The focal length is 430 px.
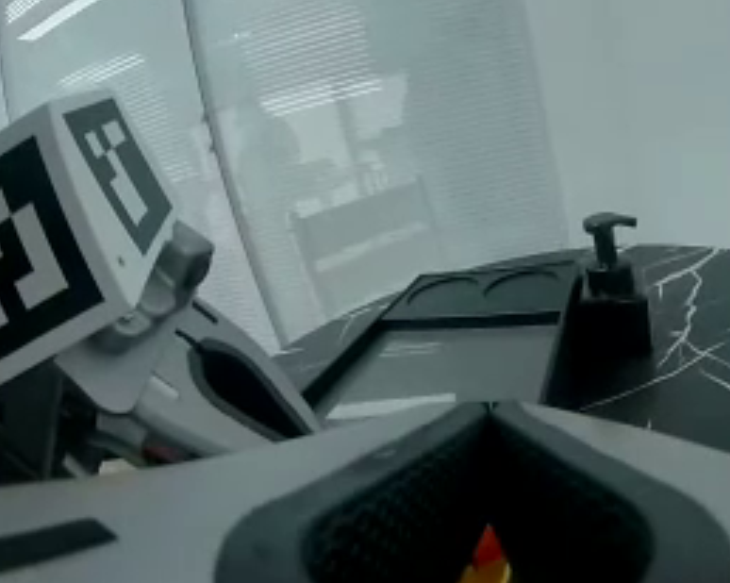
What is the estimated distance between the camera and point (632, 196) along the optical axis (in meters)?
1.066

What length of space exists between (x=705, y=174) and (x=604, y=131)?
0.504 metres

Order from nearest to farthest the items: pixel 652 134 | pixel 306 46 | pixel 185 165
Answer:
1. pixel 652 134
2. pixel 306 46
3. pixel 185 165

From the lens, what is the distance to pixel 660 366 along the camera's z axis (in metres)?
0.334

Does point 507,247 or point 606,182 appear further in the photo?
point 507,247

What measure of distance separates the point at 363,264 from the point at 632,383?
74.6 cm

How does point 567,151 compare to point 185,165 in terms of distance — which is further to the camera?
point 185,165

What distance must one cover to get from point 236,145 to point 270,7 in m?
0.467

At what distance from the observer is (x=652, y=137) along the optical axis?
0.822 meters

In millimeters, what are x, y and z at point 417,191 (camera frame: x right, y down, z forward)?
(126, -251, 1059)

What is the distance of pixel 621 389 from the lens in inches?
13.18

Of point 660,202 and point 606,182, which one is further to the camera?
point 606,182

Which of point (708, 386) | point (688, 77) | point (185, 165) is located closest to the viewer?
point (708, 386)

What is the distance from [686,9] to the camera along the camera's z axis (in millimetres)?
508

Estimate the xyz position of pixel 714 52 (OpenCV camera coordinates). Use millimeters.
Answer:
(566, -385, 473)

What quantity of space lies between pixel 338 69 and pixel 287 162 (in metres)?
0.346

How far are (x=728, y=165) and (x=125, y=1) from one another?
1.927m

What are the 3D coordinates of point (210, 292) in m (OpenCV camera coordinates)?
(-0.582, 0.016, 1.686)

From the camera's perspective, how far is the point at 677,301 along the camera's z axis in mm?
406

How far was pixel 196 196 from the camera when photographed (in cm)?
153.8

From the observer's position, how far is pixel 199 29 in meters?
1.305

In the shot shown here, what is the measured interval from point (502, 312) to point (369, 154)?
103.5 centimetres

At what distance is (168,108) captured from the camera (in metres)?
1.443
